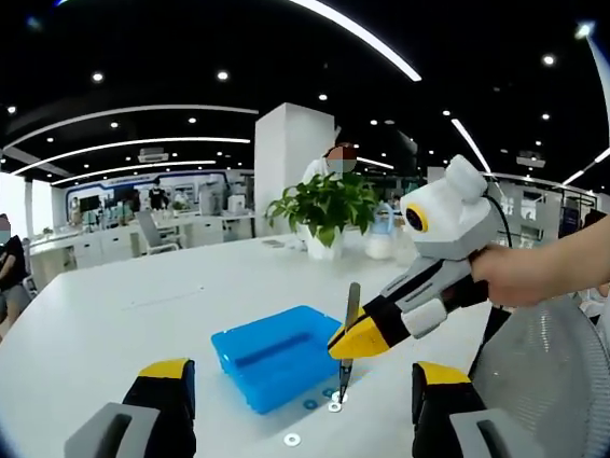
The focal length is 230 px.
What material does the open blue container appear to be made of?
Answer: Plastic
distance from camera to the white pillar near (x=286, y=152)? (in cm)
Answer: Approx. 301.7 centimetres
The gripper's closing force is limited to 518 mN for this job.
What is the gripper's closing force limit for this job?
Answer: 518 mN
Is the spot at pixel (x=282, y=274) more than 100 centimetres from where the picture was taken? Return a boolean.
Answer: False
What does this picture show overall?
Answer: A hand holds a white, black and yellow gripper device over a white table in an open office, with tweezers reaching toward small washers beside a blue container.
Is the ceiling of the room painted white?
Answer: No, it's black.
